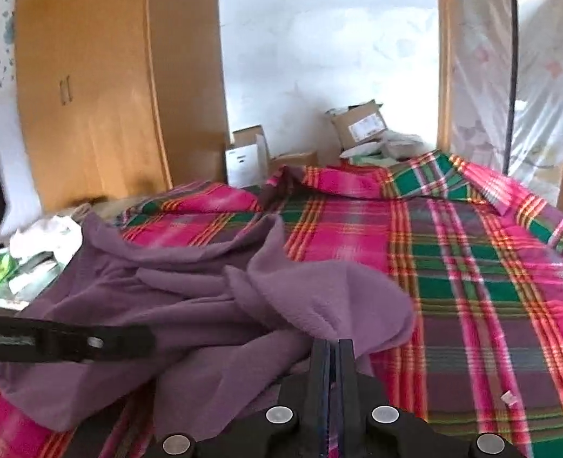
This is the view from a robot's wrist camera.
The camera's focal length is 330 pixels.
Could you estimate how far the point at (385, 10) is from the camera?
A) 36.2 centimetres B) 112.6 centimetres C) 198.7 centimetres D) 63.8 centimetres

B)

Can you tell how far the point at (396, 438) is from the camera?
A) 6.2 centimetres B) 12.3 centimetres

A)

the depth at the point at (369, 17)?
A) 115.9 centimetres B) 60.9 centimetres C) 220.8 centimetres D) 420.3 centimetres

A)

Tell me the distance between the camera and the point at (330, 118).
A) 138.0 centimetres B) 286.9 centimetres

A)

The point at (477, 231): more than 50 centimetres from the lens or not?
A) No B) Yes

A)

